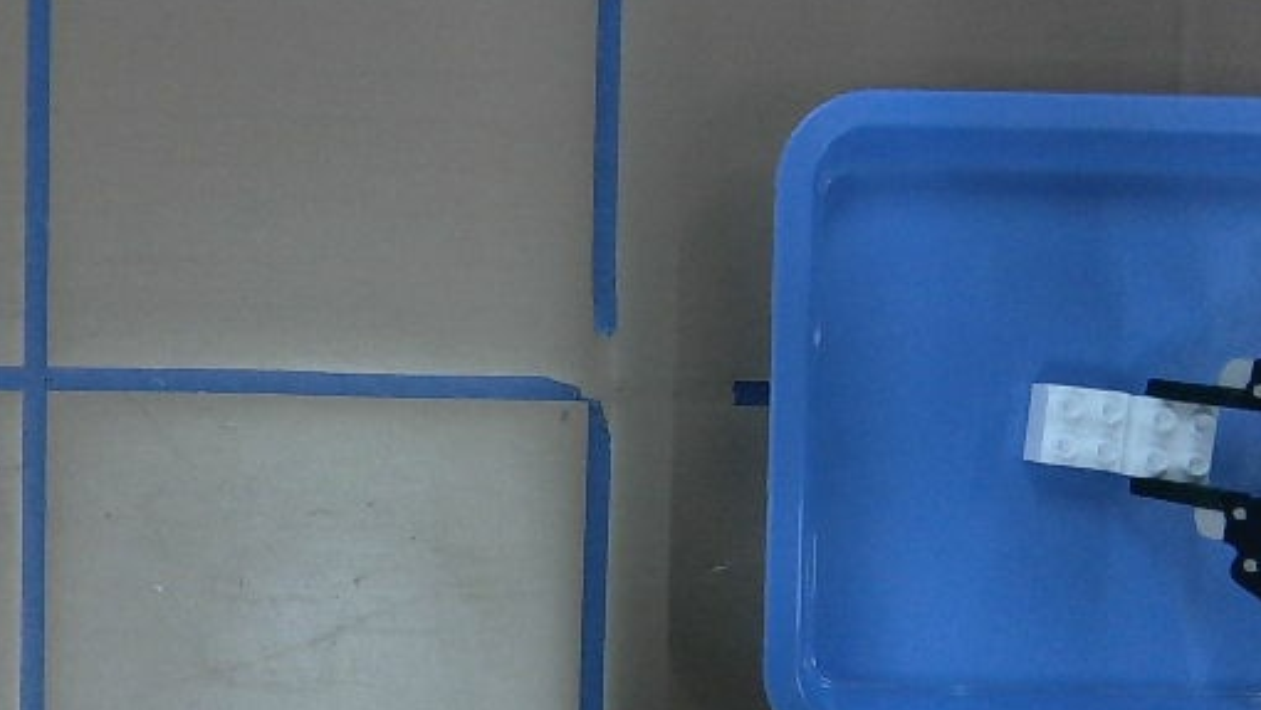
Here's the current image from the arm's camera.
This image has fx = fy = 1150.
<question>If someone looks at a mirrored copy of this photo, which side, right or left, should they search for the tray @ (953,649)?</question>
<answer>left</answer>
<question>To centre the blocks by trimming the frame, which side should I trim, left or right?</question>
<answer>left</answer>
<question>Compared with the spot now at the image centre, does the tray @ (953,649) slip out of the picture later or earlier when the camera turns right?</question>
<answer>later</answer>
